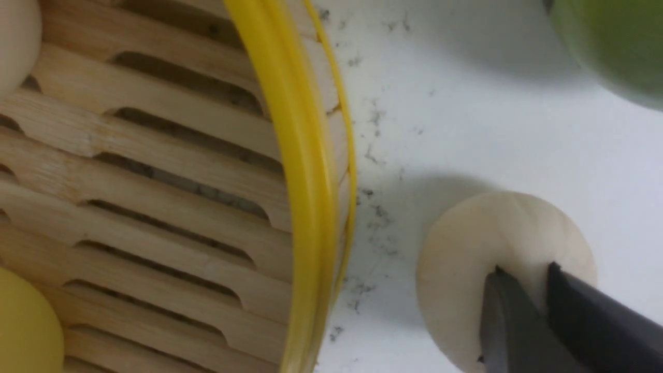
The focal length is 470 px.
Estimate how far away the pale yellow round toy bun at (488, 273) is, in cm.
12.6
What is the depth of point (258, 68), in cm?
8.4
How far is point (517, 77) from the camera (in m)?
0.140
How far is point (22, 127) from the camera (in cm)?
13.5
